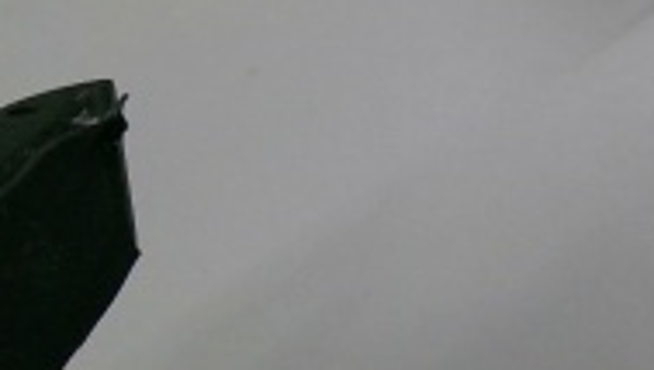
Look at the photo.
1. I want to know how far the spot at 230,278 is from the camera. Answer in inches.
around 7.2 in
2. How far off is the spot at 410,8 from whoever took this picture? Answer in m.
around 0.227 m
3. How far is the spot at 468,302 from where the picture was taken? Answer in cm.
around 16.2 cm
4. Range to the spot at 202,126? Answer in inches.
around 8.5 in
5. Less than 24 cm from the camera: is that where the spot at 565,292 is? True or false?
true
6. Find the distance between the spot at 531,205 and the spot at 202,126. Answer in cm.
around 9.5 cm
